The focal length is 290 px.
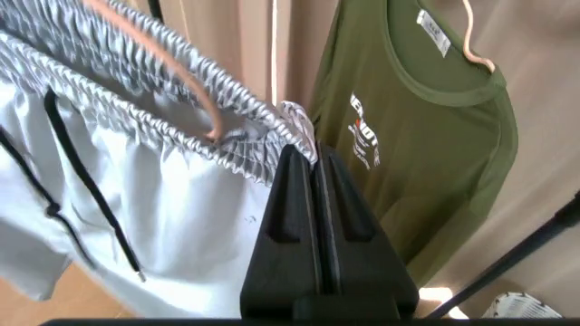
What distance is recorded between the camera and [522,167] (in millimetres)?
619
